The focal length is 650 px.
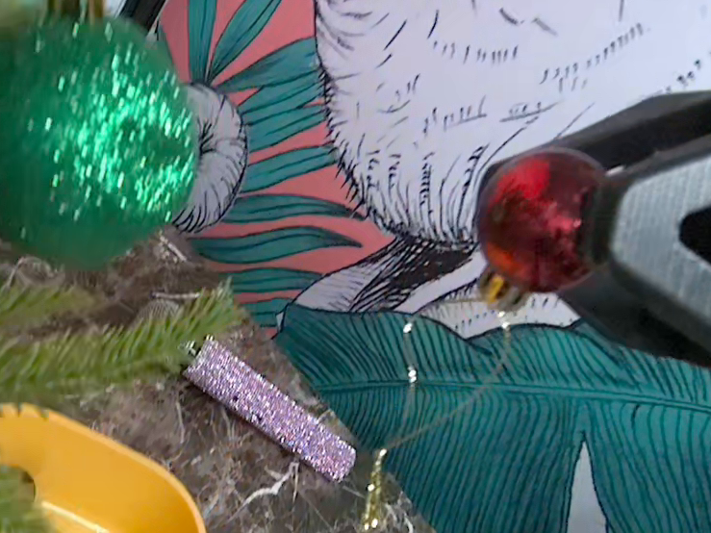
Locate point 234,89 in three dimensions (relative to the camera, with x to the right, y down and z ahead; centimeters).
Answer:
(-15.1, -19.6, 78.4)

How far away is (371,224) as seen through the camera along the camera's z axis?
74.2 centimetres

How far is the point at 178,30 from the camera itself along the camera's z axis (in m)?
0.800

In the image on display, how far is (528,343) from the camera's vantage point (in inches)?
27.38

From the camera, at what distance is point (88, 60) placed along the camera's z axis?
5.25 inches

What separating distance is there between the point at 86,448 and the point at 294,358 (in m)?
0.432

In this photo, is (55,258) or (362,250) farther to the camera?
(362,250)

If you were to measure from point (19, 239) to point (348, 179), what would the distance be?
0.614m

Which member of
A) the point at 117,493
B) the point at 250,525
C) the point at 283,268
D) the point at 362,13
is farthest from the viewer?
the point at 283,268

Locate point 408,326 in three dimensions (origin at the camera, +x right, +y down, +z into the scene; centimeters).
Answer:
(5.4, 6.6, 74.2)

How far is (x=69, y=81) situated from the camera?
13.1cm

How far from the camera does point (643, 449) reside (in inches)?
26.35

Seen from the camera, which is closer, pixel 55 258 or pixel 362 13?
pixel 55 258

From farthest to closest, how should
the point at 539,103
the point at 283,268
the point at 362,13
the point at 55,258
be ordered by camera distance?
the point at 283,268 > the point at 362,13 > the point at 539,103 > the point at 55,258

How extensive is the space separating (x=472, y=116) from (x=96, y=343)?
570mm

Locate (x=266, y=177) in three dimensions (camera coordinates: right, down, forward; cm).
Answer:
(-11.3, -9.9, 78.5)

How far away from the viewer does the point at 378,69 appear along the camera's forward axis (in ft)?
2.354

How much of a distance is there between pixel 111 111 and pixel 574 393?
632 mm

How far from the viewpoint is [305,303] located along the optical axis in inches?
30.97

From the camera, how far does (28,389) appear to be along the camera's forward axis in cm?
16.5

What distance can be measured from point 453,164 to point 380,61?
129 millimetres

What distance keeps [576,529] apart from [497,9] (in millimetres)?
503

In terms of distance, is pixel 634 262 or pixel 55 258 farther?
pixel 55 258
